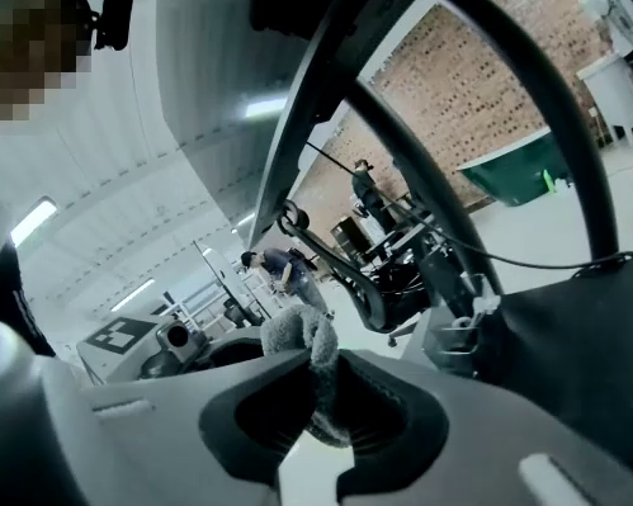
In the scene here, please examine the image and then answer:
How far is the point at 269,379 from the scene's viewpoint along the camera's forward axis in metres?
0.07

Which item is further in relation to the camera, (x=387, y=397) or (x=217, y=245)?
(x=217, y=245)

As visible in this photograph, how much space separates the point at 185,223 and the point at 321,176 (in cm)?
295.9

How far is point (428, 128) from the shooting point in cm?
208.6

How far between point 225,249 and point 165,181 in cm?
252.4

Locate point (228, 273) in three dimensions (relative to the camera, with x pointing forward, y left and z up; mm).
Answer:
(2145, 1022, -233)

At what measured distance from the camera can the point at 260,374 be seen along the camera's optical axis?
7.2cm

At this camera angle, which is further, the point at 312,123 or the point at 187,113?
the point at 187,113

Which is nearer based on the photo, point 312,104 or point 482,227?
point 312,104

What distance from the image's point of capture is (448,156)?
2.10 meters

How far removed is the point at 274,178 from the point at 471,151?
9.253 feet

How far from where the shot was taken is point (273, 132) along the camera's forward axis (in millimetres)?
233

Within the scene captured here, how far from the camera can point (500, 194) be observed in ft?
5.04

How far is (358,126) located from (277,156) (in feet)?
10.67

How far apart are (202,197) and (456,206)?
3.86 metres

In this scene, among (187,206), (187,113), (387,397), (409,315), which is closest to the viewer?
(387,397)

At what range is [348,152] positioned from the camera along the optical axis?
3173 mm

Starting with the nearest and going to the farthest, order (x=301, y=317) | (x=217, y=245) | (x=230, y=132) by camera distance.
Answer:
(x=301, y=317), (x=230, y=132), (x=217, y=245)

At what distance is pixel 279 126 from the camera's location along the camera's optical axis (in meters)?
0.21

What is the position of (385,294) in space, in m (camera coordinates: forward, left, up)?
(0.797, -0.299, -0.184)

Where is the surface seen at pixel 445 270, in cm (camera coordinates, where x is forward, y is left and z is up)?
(21.5, -16.6, -2.3)

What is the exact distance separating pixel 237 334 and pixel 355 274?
0.65m

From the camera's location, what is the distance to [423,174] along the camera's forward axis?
0.25 meters
